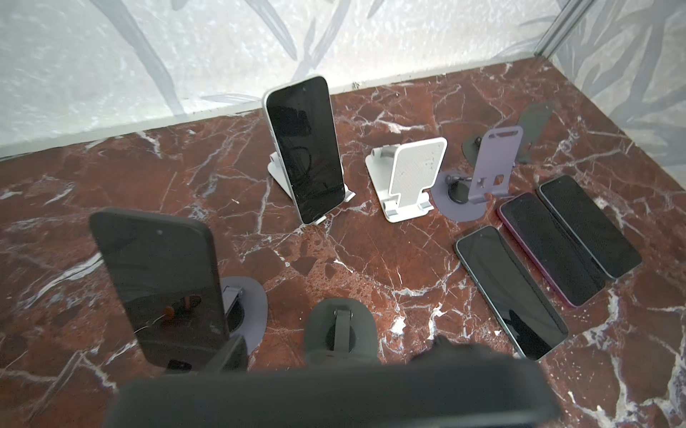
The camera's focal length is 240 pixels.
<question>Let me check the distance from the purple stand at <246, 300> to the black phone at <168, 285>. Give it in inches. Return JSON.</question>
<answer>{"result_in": 4.9}</answer>
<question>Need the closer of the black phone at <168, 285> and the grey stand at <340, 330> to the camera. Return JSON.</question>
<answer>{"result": "black phone"}</answer>
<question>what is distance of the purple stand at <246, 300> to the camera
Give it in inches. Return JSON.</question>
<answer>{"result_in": 10.9}</answer>
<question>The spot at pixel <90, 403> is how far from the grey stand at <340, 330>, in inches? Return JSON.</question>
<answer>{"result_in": 9.6}</answer>
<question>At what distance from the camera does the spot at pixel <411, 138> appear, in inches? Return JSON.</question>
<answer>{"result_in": 16.1}</answer>
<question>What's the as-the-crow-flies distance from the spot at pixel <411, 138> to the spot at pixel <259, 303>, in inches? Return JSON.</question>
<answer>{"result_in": 13.0}</answer>
